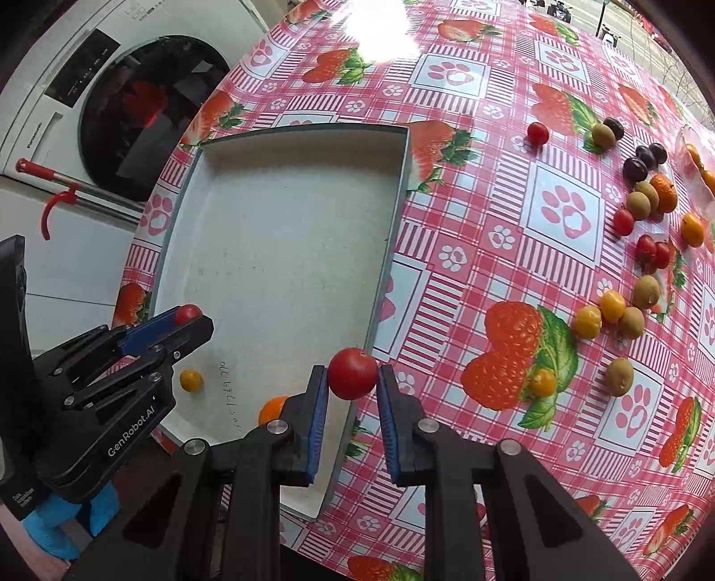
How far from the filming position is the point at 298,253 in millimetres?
209

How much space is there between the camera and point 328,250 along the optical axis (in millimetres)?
202

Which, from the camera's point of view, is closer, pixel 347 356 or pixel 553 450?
pixel 347 356

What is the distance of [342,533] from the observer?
17.8cm

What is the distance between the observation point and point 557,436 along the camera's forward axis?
0.470 feet

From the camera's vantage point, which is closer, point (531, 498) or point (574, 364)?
point (531, 498)

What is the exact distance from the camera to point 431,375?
177mm

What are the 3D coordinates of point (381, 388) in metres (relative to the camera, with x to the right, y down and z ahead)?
(0.012, 0.032, 0.101)

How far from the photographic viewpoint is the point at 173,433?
0.202 meters

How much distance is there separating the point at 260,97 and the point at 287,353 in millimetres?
296

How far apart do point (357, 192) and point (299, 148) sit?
73mm

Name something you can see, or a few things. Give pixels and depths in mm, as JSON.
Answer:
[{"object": "pink strawberry tablecloth", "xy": [447, 188], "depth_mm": 185}, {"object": "small yellow fruit", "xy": [191, 380], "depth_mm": 210}]

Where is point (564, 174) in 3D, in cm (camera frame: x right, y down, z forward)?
(17.7, -10.8, 15.7)

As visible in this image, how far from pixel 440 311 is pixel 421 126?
0.159 metres

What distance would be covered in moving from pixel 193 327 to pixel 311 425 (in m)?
0.118

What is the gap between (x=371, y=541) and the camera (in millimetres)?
171

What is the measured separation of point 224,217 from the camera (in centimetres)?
23.6

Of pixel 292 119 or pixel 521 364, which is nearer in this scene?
pixel 521 364
